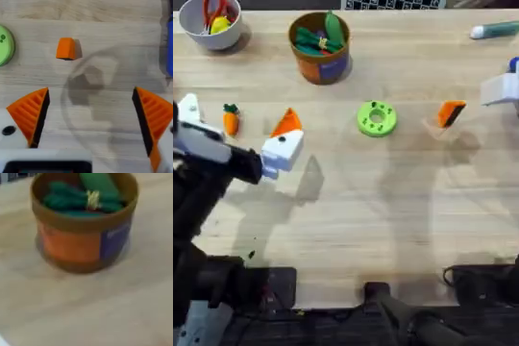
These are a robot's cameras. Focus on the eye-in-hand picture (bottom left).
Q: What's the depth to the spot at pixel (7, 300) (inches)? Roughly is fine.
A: 17 in
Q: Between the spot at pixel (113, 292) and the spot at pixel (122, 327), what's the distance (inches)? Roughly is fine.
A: 2 in
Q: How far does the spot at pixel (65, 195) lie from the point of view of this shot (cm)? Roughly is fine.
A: 43 cm
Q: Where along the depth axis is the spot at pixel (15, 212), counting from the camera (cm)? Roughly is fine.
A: 57 cm
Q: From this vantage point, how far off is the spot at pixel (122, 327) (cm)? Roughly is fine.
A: 41 cm
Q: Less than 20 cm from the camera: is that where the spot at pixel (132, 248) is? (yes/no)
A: no
